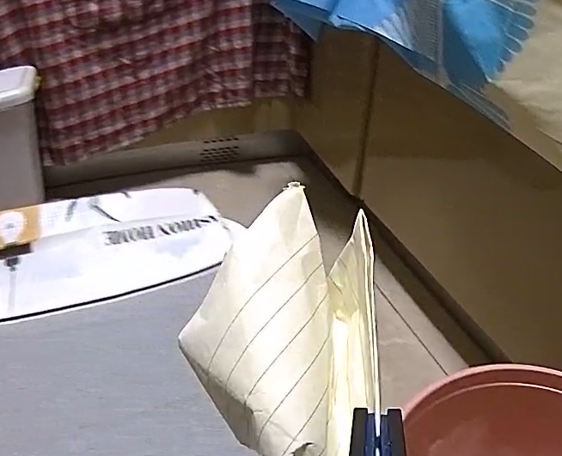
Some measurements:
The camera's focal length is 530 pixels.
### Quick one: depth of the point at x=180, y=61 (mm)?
1134 millimeters

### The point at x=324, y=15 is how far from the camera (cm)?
82.6 centimeters

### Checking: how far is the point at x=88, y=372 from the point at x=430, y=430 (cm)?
26.2 centimeters

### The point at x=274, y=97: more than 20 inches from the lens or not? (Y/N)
Y

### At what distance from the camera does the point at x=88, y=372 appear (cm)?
33.5 centimeters

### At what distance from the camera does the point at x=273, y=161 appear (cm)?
138.9 centimeters

